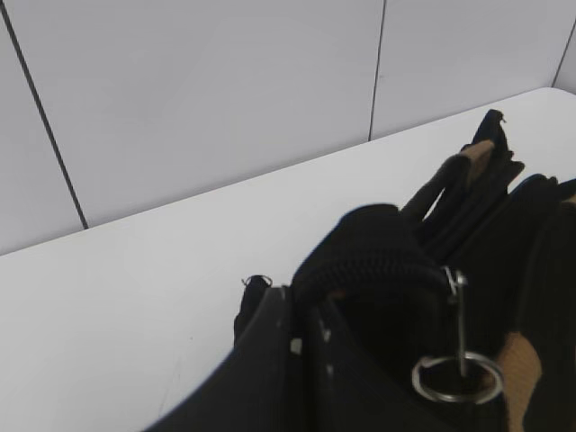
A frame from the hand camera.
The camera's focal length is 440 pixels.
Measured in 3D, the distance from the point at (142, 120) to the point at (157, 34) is 3.6 inches.
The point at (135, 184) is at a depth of 20.6 inches.
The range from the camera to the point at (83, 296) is 17.2 inches.
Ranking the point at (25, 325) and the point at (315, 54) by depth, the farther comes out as the point at (315, 54).
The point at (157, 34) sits 17.4 inches from the camera.
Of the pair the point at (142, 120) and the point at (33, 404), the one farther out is the point at (142, 120).
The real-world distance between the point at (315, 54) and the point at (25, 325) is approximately 16.8 inches.
